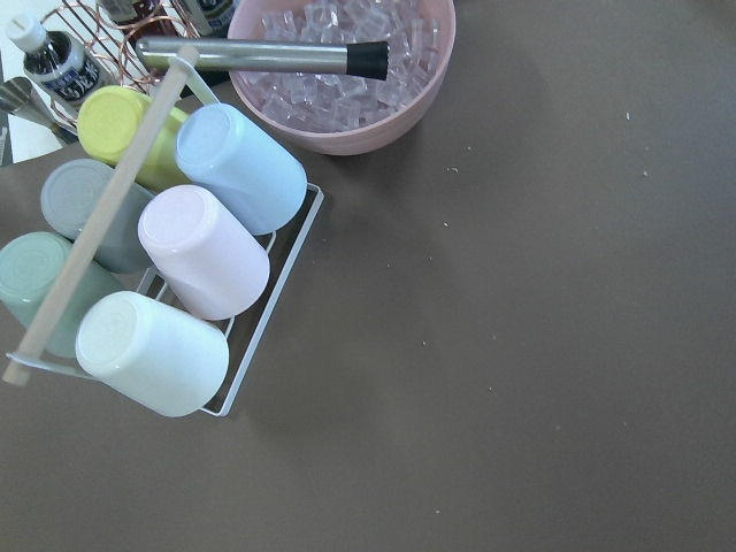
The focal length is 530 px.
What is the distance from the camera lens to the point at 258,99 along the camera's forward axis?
483mm

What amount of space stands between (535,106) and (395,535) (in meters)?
0.407

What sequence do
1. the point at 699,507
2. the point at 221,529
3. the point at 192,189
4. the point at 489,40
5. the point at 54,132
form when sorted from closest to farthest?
the point at 192,189, the point at 699,507, the point at 221,529, the point at 489,40, the point at 54,132

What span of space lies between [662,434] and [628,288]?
120mm

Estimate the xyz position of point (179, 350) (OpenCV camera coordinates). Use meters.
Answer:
(-0.129, 0.048, 0.365)

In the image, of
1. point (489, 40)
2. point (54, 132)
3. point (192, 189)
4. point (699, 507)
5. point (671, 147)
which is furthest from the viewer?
point (54, 132)

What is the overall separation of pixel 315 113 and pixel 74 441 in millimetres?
378

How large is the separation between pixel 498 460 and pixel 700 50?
426 mm

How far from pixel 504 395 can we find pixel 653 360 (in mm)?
123

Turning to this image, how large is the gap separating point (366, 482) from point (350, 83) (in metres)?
0.353

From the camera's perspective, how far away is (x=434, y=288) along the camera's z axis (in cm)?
48.2

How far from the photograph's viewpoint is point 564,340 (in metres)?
0.450

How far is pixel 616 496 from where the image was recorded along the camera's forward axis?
1.348 ft

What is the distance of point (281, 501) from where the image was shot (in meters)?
0.451

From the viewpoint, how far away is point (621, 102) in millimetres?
502

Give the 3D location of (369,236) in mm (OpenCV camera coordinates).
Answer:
(1, -41, 507)

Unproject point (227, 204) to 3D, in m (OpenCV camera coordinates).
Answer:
(-0.104, -0.055, 0.394)

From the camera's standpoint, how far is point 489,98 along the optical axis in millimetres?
527

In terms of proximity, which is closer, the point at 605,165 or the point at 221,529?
the point at 221,529

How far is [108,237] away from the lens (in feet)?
1.294

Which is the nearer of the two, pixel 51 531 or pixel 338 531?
pixel 338 531

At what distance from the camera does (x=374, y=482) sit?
44.3 centimetres

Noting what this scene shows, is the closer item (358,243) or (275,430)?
(275,430)
